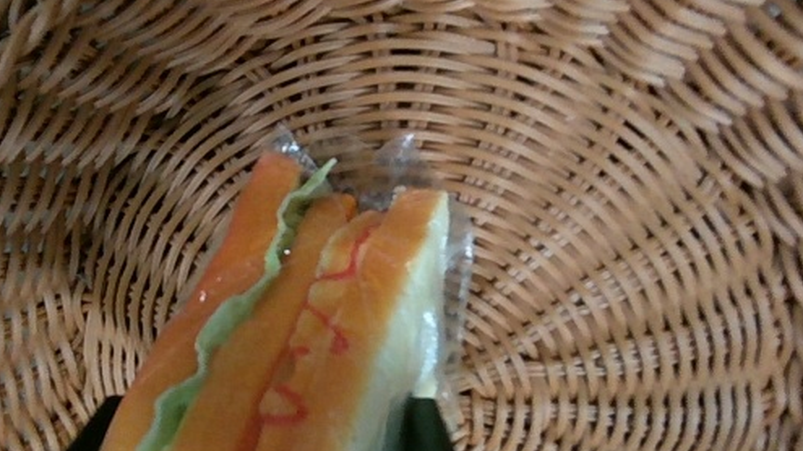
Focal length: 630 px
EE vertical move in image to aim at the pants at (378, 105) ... No pants in this image
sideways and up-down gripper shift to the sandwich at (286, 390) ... Right 5 mm; up 26 mm
